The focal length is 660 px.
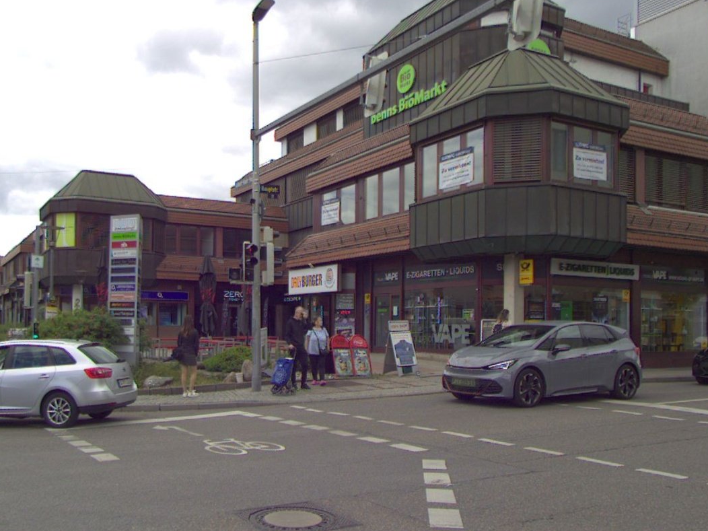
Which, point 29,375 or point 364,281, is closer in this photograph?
point 29,375

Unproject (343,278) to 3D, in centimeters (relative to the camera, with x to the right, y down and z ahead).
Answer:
(-48, 52, 2631)

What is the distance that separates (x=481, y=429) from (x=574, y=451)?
66.8 inches

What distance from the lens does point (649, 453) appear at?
7.76m

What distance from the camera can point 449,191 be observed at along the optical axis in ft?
66.4

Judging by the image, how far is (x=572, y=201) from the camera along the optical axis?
64.9ft

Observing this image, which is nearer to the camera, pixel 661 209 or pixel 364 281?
pixel 661 209

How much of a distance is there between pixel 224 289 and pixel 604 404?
93.7 feet

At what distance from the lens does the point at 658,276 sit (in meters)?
23.8

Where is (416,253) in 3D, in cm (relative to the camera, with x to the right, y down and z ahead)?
(195, -35, 2203)

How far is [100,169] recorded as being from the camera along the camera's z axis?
35211 mm

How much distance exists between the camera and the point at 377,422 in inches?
385

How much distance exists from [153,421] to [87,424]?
103cm

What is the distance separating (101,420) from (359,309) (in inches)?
625

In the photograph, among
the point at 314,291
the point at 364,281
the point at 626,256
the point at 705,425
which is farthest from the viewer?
the point at 314,291

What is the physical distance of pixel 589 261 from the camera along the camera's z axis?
21.7m

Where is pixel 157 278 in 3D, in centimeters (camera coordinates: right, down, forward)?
(-1099, 68, 3608)

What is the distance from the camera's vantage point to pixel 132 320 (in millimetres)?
15831

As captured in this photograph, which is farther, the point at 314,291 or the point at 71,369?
the point at 314,291

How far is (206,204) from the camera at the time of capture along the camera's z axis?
38.1m

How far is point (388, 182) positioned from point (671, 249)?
10603 mm

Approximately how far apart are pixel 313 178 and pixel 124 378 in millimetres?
18901

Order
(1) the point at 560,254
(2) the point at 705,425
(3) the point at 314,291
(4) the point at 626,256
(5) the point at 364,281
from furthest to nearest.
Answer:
(3) the point at 314,291
(5) the point at 364,281
(4) the point at 626,256
(1) the point at 560,254
(2) the point at 705,425
